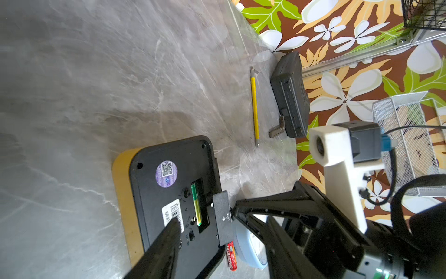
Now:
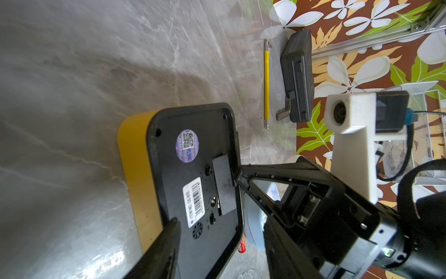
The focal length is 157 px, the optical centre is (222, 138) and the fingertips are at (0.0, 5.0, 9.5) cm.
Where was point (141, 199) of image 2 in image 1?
[128, 219]
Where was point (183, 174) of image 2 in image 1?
[162, 197]
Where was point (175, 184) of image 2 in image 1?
[155, 206]
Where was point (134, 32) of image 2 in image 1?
[124, 87]
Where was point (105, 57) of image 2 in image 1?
[101, 111]
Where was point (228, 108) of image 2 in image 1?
[206, 139]
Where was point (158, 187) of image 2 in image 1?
[137, 209]
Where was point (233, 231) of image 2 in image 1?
[215, 249]
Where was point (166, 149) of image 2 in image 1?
[146, 178]
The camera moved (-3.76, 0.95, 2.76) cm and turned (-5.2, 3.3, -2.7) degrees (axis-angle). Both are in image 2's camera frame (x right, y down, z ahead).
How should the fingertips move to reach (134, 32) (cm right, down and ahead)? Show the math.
Match in image 1: (124, 87)
Lens distortion: small
Corrected for the turn = (124, 87) rotated by (5.2, -3.3, 2.7) degrees = (110, 63)
Shift in y = 63 − 32 = 31 px
Pixels from centre = 63 − 138 = -75 px
Depth = (focal length × move down − pixels from centre × move ahead) ÷ shift = (157 × 0.95 − (-75) × 2.76) ÷ 31 = (149.15 − (-207)) ÷ 31 = 356.15 ÷ 31 = 11.5 cm
Right of the camera ≈ -6.5 cm
Down from the camera ≈ -7.3 cm
Offset = (right, down, depth) − fingertips = (-6.5, -7.3, 11.5) − (0.0, 5.0, 9.5) = (-6.5, -12.3, 2.0) cm
Between the fingers? no
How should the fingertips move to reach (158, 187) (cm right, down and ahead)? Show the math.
Match in image 1: (137, 209)
Lens distortion: small
Corrected for the turn = (137, 209) rotated by (5.2, -3.3, 2.7) degrees = (125, 190)
Shift in x = 125 − 158 = -33 px
Pixels from centre = 125 − 222 = -97 px
Depth = (focal length × move right − pixels from centre × move ahead) ÷ shift = (157 × (-3.76) − (-97) × 2.76) ÷ (-33) = (-590.32 − (-267.72)) ÷ (-33) = -322.6 ÷ (-33) = 9.8 cm
Right of the camera = (x − centre x) × depth ÷ focal length = (158 − 222) × 9.8 ÷ 157 = -4.0 cm
Down from the camera = (y − centre y) × depth ÷ focal length = (187 − 138) × 9.8 ÷ 157 = 3.1 cm
Offset = (right, down, depth) − fingertips = (-4.0, 3.1, 9.8) − (0.0, 5.0, 9.5) = (-4.0, -1.9, 0.3) cm
Between the fingers? no
